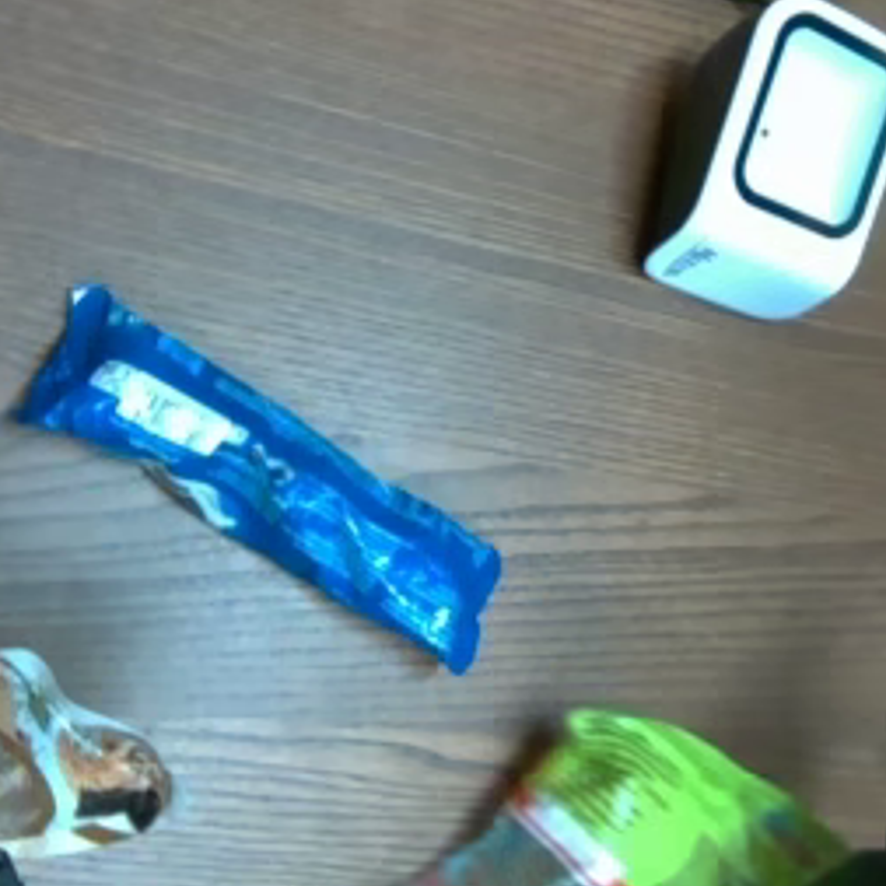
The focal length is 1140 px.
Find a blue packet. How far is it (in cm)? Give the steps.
Position in the image: (127, 390)
Endpoints: (56, 350), (484, 597)
Apparent size = sqrt((484 - 56)^2 + (597 - 350)^2) = 494 px
Physical size ≈ 18.3 cm
Distance from the camera = focal length * physical size / apparent size = 1140 * 18.3 / 494 = 42.2 cm
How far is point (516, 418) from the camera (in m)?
0.51
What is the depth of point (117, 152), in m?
0.43
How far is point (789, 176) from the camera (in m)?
0.50
